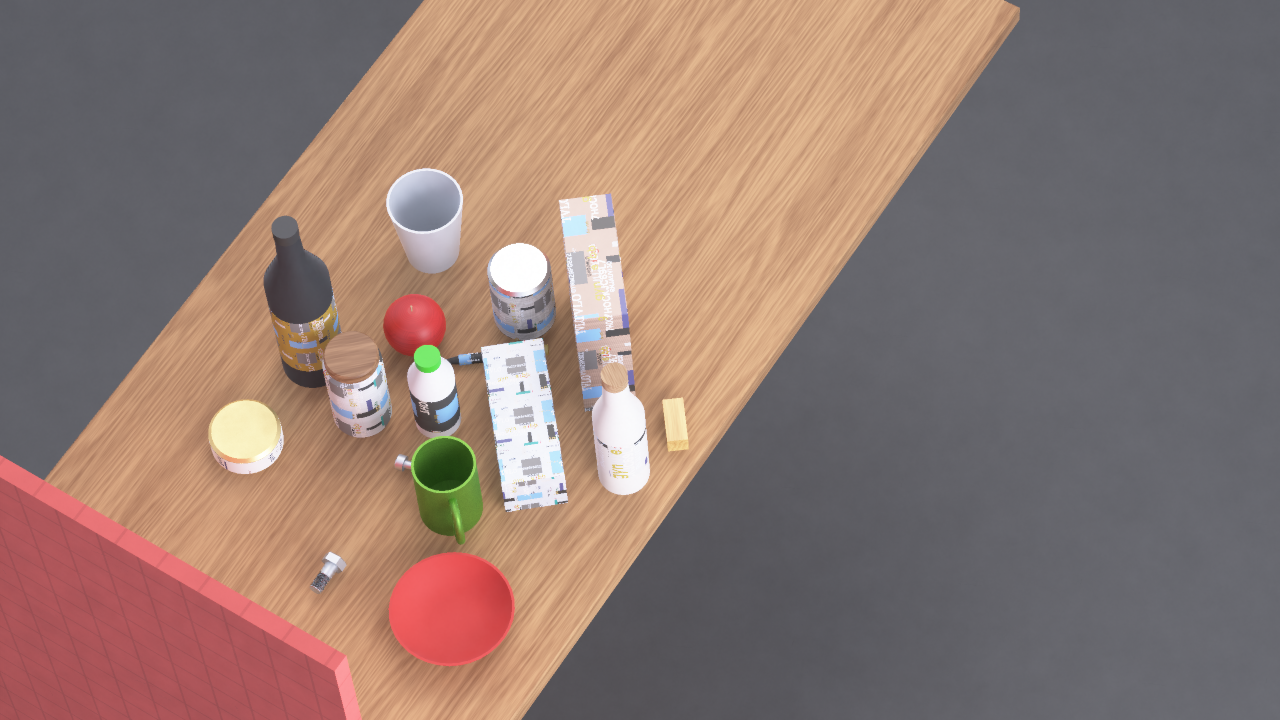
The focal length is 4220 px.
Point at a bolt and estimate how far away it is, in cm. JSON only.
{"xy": [327, 571], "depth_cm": 482.4}
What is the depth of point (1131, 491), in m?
5.861
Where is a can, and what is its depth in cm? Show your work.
Pixel: (521, 291)
Edge pixels: (491, 295), (552, 287)
Span in pixels = √((552 - 491)² + (295 - 287)²) = 62 px
Real span ≈ 7.1 cm
Depth = focal length × real span / span in pixels = 4220 × 7.1 / 62 = 483.3 cm
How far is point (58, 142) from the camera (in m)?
6.226
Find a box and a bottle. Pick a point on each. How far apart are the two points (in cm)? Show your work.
Box: at (596, 291), depth ≈ 476.8 cm
Bottle: at (620, 434), depth ≈ 475.6 cm
Difference in the image plane ≈ 16.4 cm
Depth difference = 476.8 - 475.6 = 1.2 cm
Distance = √(difference in the image plane² + depth difference²) = √(16.4² + 1.2²) = 16.4 cm
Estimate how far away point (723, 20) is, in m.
5.199
